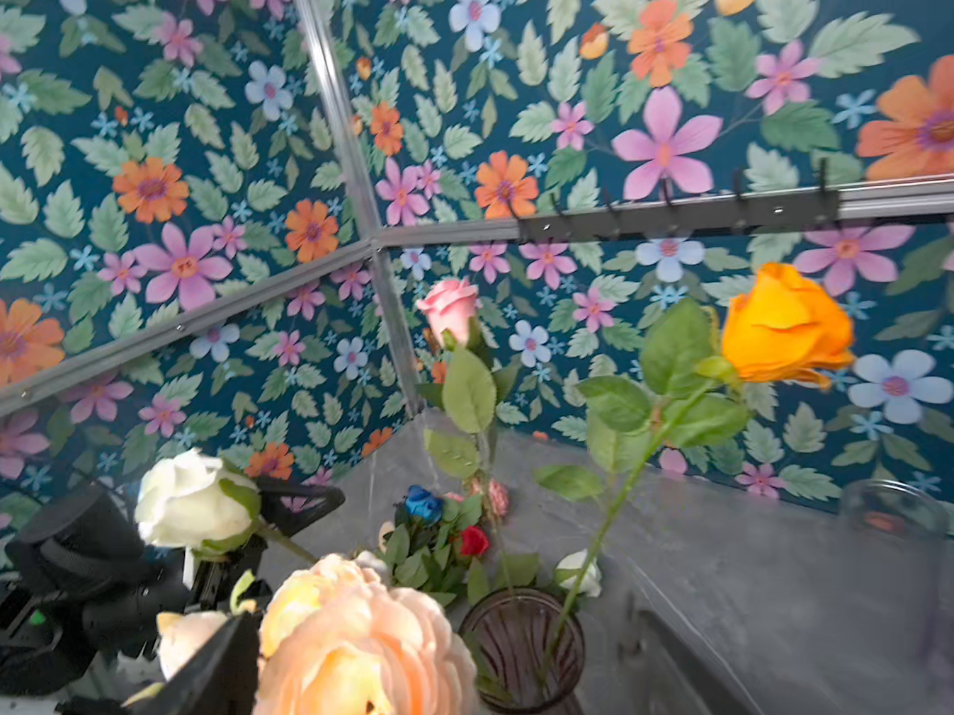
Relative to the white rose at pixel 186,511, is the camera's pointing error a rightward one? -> yes
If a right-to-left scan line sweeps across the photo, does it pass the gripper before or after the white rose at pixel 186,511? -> before
